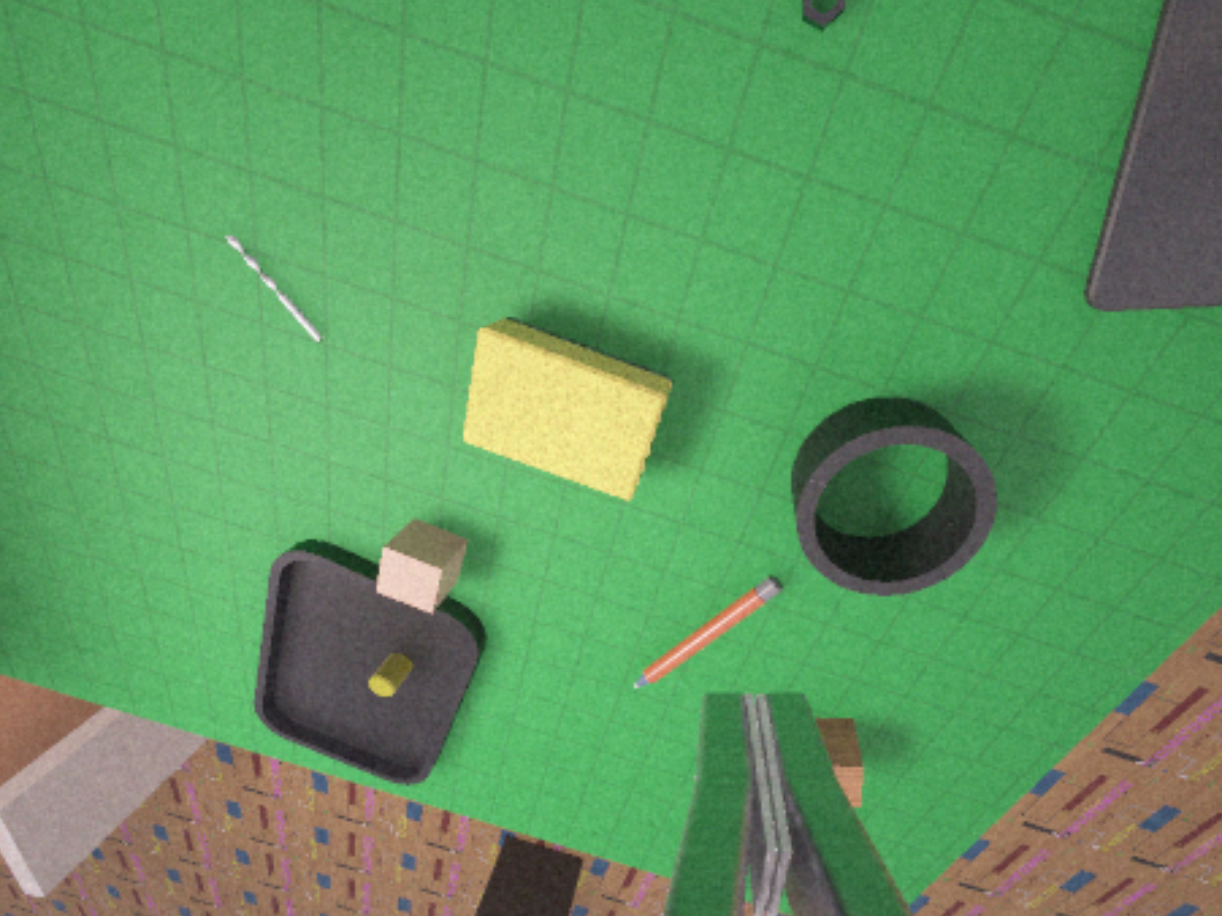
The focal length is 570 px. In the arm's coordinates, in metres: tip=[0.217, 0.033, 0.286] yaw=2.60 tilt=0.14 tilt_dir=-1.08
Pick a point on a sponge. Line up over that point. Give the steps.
Sponge: at (564, 405)
Spot straight below the gripper: (751, 411)
Gap right in the image ~ -0.094 m
Gap up in the image ~ 0.010 m
Image right, in the arm's axes = (cos(yaw), sin(yaw)) = (cos(2.60), sin(2.60)) = (-0.857, 0.516)
Image up, in the arm's axes = (-sin(yaw), cos(yaw)) = (-0.516, -0.857)
Move = gap right * image right + gap up * image up = -0.094 * (-0.857, 0.516) + 0.010 * (-0.516, -0.857) = (0.075, -0.057) m
Target = tip + move = (0.217, 0.033) + (0.075, -0.057) = (0.292, -0.024) m
Distance to move = sqrt(0.075**2 + (-0.057)**2) = 0.094 m
Lined up before moving (within 0.02 m)? 0.094 >= 0.02, so no
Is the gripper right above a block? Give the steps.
Block: at (421, 565)
Spot straight below the gripper: (751, 411)
Gap right in the image ~ -0.192 m
Gap up in the image ~ -0.092 m
Image right, in the arm's axes = (cos(yaw), sin(yaw)) = (cos(2.60), sin(2.60)) = (-0.857, 0.516)
Image up, in the arm's axes = (-sin(yaw), cos(yaw)) = (-0.516, -0.857)
Move = gap right * image right + gap up * image up = -0.192 * (-0.857, 0.516) + (-0.092) * (-0.516, -0.857) = (0.212, -0.020) m
Target = tip + move = (0.217, 0.033) + (0.212, -0.020) = (0.429, 0.013) m
Distance to move = sqrt(0.212**2 + (-0.020)**2) = 0.213 m
Lined up (within 0.02 m)? 0.213 >= 0.02, so no
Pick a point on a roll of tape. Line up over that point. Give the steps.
Roll of tape: at (917, 543)
Spot straight below the gripper: (751, 411)
Gap right in the image ~ 0.096 m
Gap up in the image ~ -0.065 m
Image right, in the arm's axes = (cos(yaw), sin(yaw)) = (cos(2.60), sin(2.60)) = (-0.857, 0.516)
Image up, in the arm's axes = (-sin(yaw), cos(yaw)) = (-0.516, -0.857)
Move = gap right * image right + gap up * image up = 0.096 * (-0.857, 0.516) + (-0.065) * (-0.516, -0.857) = (-0.049, 0.105) m
Target = tip + move = (0.217, 0.033) + (-0.049, 0.105) = (0.168, 0.138) m
Distance to move = sqrt((-0.049)**2 + 0.105**2) = 0.116 m
Lined up before moving (within 0.02 m)? 0.116 >= 0.02, so no
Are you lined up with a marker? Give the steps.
Marker: at (711, 630)
Spot straight below the gripper: (751, 411)
Gap right in the image ~ -0.015 m
Gap up in the image ~ -0.144 m
Image right, in the arm's axes = (cos(yaw), sin(yaw)) = (cos(2.60), sin(2.60)) = (-0.857, 0.516)
Image up, in the arm's axes = (-sin(yaw), cos(yaw)) = (-0.516, -0.857)
Move = gap right * image right + gap up * image up = -0.015 * (-0.857, 0.516) + (-0.144) * (-0.516, -0.857) = (0.087, 0.116) m
Target = tip + move = (0.217, 0.033) + (0.087, 0.116) = (0.304, 0.149) m
Distance to move = sqrt(0.087**2 + 0.116**2) = 0.145 m
Lined up (within 0.02 m)? 0.145 >= 0.02, so no
